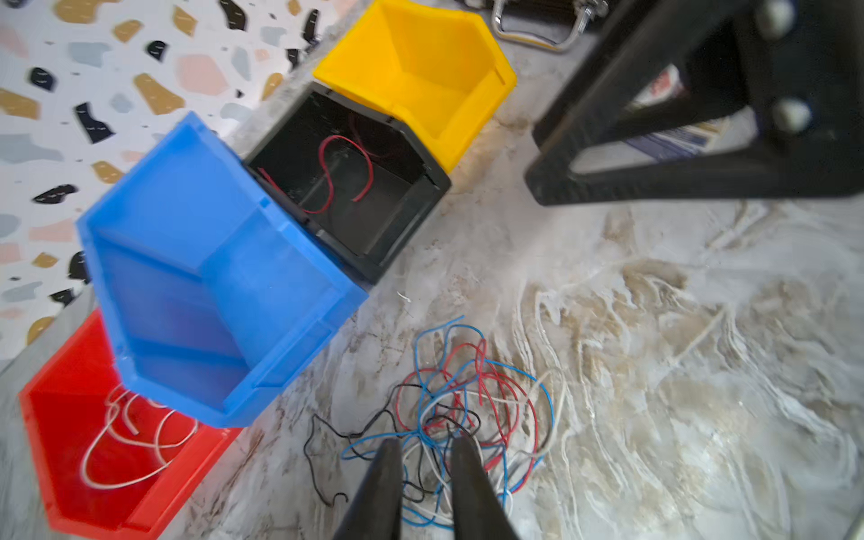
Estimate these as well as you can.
<question>How far apart sideways are the gripper tips and the blue bin located at (201, 261), and in what direction? In centimetres, please. Use signs: + is right.</question>
<answer>-27.4</answer>
<question>find the forward offset of the blue bin located at (201, 261) from the fingertips along the tool axis
In centimetres, please.</question>
<answer>27.6</answer>
